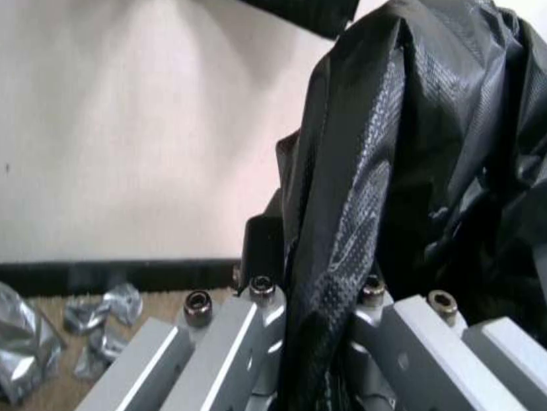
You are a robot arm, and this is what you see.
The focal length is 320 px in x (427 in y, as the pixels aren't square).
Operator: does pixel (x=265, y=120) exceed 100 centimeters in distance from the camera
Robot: No.
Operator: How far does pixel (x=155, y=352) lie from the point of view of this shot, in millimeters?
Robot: About 79 millimeters from the camera.
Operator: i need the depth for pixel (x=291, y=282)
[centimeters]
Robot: Roughly 10.9 centimeters.
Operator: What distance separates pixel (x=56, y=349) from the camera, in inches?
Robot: It's roughly 15.0 inches from the lens.
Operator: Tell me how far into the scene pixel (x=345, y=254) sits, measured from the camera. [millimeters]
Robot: Roughly 98 millimeters from the viewpoint.
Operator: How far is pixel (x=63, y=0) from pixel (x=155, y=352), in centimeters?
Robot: Approximately 36.4 centimeters.
